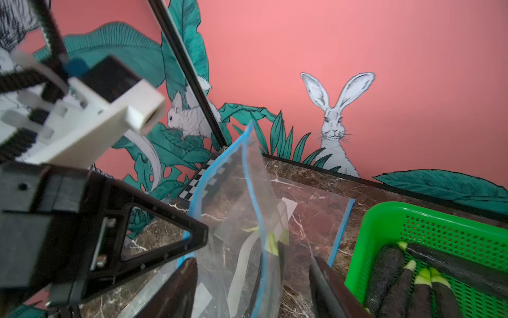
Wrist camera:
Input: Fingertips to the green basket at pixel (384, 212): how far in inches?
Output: 15 inches.
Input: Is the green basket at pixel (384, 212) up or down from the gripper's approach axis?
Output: Down.
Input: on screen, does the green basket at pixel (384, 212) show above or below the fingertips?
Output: Above.
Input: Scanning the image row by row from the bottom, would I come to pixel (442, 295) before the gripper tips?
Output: Yes.
